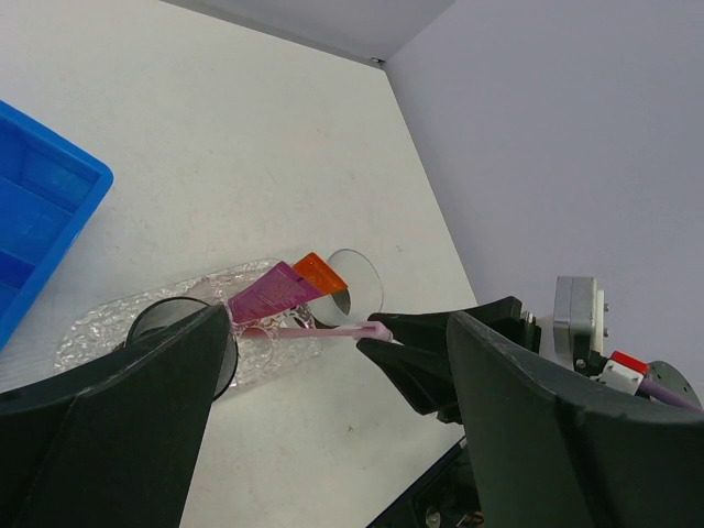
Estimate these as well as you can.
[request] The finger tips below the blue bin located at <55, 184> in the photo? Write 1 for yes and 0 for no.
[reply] 1.
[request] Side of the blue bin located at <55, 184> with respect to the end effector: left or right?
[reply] Left.
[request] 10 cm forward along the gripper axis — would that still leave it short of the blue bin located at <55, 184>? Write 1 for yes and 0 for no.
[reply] 1
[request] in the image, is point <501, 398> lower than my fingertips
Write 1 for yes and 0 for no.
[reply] 1.
